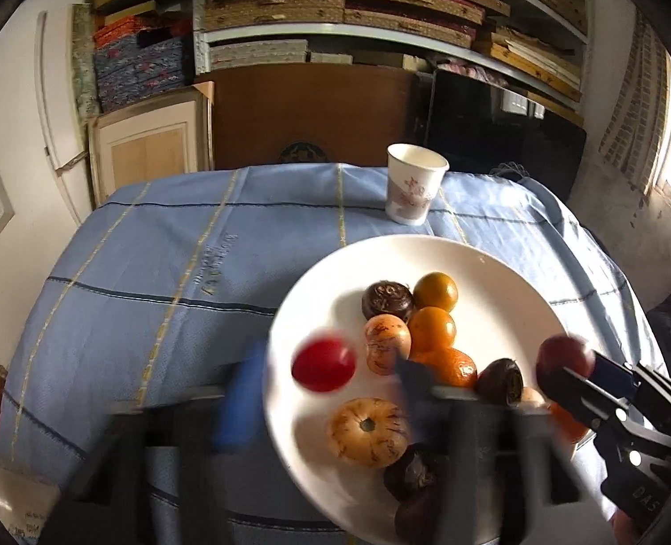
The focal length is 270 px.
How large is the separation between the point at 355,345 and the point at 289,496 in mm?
119

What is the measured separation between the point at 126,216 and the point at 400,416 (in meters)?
0.409

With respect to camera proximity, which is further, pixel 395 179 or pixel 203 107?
pixel 203 107

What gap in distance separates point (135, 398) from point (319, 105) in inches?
42.72

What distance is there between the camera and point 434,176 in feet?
0.905

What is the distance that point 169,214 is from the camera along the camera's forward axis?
312 mm

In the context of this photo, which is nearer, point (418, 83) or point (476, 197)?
point (476, 197)

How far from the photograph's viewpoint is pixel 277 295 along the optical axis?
0.235 metres

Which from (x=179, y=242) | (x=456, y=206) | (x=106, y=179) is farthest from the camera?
(x=106, y=179)

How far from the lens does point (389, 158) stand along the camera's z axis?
0.931ft

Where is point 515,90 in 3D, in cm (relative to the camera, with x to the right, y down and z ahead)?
(88.9, -88.8, 88.7)

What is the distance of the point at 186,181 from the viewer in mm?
372

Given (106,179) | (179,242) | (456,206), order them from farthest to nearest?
(106,179) > (456,206) > (179,242)

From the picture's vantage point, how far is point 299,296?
191 millimetres

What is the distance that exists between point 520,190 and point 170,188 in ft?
2.066

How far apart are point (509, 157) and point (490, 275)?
3.664 feet

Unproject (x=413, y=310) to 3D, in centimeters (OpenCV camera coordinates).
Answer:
(6.0, 2.9, 20.5)

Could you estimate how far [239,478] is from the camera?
128 millimetres

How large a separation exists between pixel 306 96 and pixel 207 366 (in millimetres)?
1040

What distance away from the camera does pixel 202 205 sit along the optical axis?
330mm

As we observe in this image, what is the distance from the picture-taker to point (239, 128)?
94.4cm

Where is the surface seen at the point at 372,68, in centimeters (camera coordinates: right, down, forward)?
(15.0, -78.9, 83.4)

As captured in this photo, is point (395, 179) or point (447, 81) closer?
point (395, 179)
